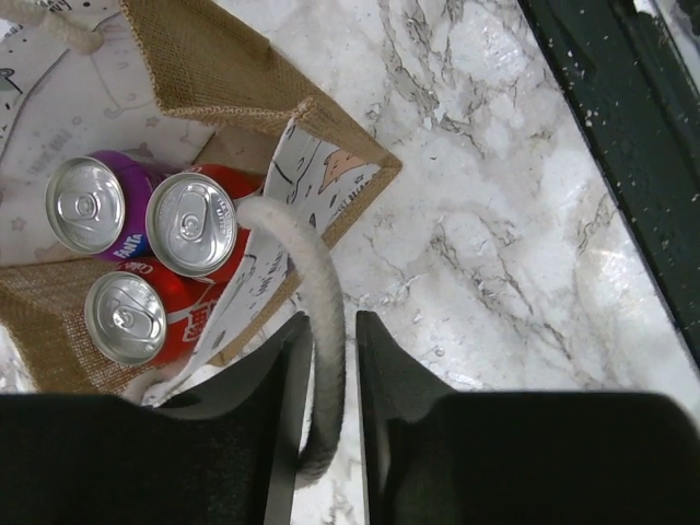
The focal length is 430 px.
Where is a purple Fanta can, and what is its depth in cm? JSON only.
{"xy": [98, 191], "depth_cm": 23.4}
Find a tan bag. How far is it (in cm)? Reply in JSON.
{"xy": [217, 71], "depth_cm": 20.9}
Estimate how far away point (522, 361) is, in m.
0.302
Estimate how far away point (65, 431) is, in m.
0.039
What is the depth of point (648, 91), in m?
0.265
